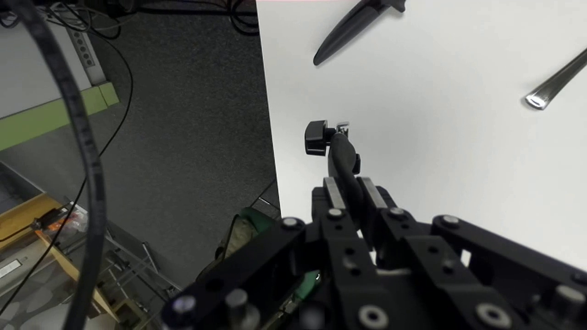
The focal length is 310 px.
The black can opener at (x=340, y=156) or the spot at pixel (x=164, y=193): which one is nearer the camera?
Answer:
black can opener at (x=340, y=156)
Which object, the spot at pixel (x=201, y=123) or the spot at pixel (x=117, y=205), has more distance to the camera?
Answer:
spot at pixel (x=117, y=205)
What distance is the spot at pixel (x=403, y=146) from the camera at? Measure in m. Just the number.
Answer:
0.42
